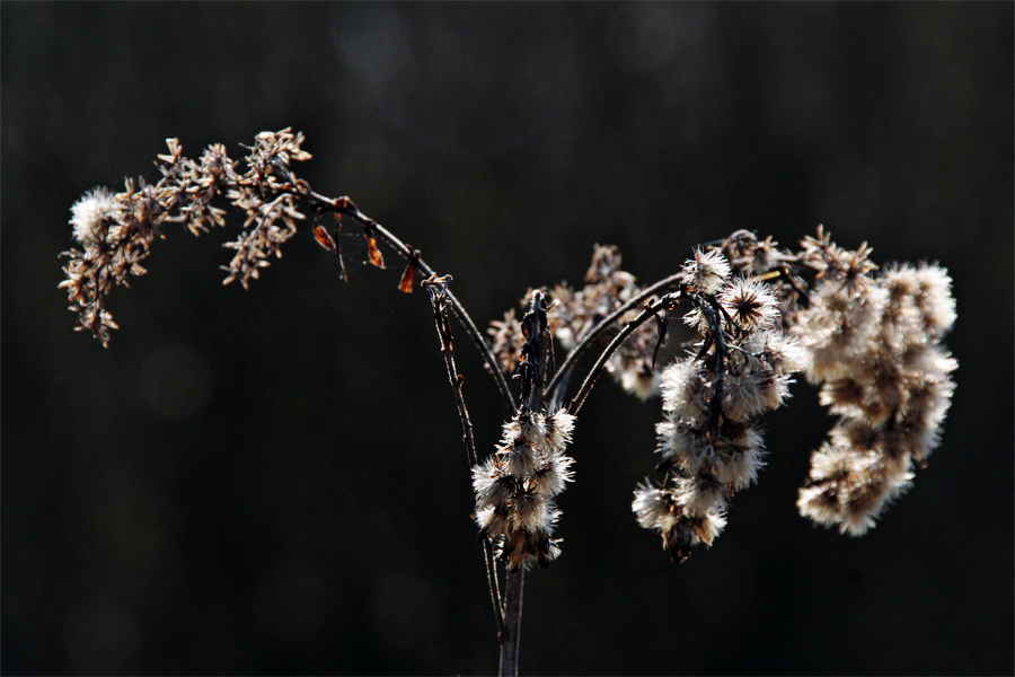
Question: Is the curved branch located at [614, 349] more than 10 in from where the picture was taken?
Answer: no

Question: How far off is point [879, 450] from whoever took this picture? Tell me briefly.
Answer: Somewhere near 6.3 in.

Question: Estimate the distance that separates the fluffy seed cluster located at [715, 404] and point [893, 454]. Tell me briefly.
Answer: 2.3 in

